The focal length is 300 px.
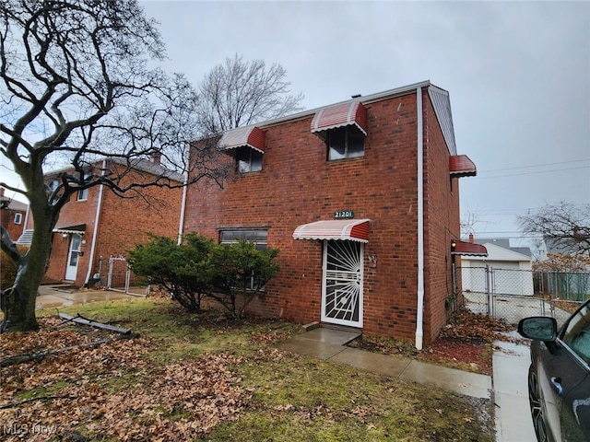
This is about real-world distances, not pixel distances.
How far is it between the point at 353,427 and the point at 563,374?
90.5 inches

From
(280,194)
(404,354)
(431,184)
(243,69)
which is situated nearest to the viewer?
(404,354)

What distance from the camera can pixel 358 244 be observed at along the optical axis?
811 cm

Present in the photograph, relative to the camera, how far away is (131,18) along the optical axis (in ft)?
24.0

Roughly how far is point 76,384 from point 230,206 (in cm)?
683

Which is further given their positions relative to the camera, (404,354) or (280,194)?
(280,194)

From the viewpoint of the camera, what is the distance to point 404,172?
7.53 metres

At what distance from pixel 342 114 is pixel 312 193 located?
2360 millimetres

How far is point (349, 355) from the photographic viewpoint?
6.08m

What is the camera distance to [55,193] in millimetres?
7863

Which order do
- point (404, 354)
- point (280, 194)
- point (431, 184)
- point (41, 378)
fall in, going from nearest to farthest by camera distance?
point (41, 378) → point (404, 354) → point (431, 184) → point (280, 194)

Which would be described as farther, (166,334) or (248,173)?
(248,173)

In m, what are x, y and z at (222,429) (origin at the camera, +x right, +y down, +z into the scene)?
(-0.81, 2.33, 3.30)

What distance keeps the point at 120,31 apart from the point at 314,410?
927 cm

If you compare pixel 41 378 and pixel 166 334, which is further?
pixel 166 334

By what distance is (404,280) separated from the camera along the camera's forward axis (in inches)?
283

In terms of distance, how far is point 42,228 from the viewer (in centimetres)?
716

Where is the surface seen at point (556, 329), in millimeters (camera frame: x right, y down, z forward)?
(2267, 939, 2570)

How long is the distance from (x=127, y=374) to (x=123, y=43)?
7815 millimetres

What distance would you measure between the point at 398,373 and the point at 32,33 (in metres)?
10.3

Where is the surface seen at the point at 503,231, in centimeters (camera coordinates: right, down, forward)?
(2514, 128, 3569)

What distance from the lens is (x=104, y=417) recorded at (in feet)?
11.4

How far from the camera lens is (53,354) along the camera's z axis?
5.41 meters
